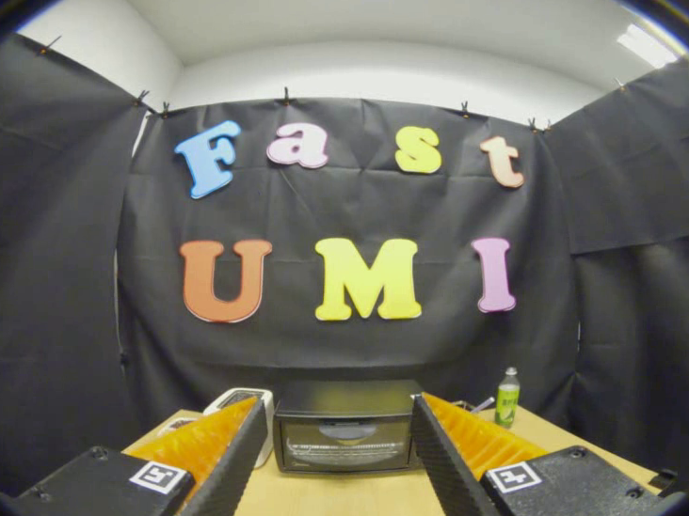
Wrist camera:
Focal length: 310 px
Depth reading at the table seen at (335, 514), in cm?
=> I'd estimate 35.4 cm.
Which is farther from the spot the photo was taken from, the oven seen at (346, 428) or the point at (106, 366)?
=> That would be the point at (106, 366).
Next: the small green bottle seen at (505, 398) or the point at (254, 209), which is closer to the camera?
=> The small green bottle seen at (505, 398) is the nearer one.
